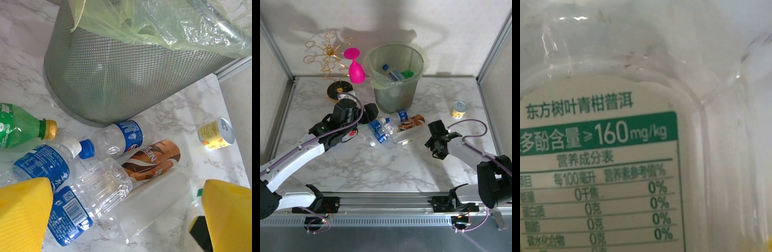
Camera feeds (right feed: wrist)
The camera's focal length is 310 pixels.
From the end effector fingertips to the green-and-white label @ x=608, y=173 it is 0.04 m.
